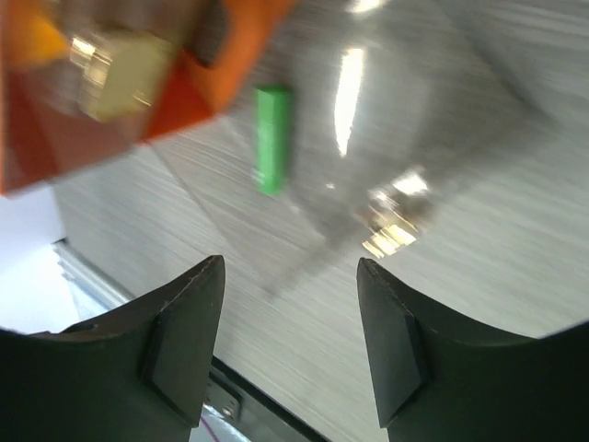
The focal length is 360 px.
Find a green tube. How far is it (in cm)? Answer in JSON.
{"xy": [272, 98], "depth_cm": 21.0}
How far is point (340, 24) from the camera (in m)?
0.187
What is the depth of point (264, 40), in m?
0.212
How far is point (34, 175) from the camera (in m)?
0.159
